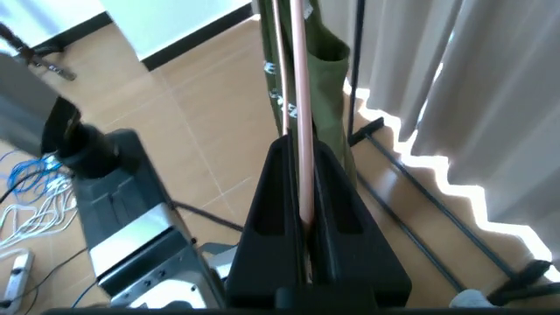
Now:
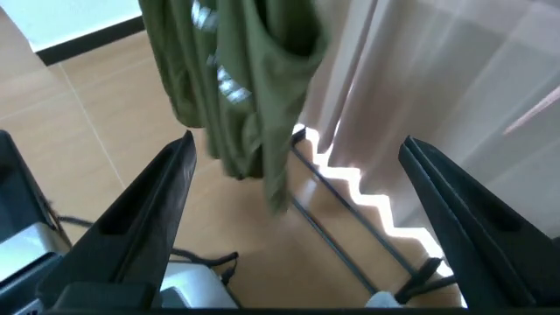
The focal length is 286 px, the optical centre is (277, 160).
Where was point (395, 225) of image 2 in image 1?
[490, 219]
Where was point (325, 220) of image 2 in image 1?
[406, 212]
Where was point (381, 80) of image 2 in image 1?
[473, 60]
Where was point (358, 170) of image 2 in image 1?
[446, 158]
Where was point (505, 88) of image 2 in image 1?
out of view
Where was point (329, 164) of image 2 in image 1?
[412, 153]
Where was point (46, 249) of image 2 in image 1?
[168, 224]
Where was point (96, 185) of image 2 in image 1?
[191, 173]
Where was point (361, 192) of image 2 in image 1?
[450, 181]
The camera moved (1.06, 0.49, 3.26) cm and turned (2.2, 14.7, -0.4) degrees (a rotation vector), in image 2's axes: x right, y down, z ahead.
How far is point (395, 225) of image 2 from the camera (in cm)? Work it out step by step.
Match in image 1: (490, 219)
Lens distortion: small
Corrected for the turn = (490, 219) rotated by (-2.2, -14.7, 0.4) degrees = (393, 223)
Shift in x = 393 - 395 = -2 px, too small to triangulate
Depth ≈ 110.0 cm
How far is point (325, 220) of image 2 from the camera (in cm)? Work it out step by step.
Match in image 1: (406, 212)
Lens distortion: small
Corrected for the turn = (406, 212) rotated by (-2.2, -14.7, 0.4) degrees = (325, 220)
Shift in x = 325 - 325 = 0 px, too small to triangulate
Depth ≈ 111.3 cm
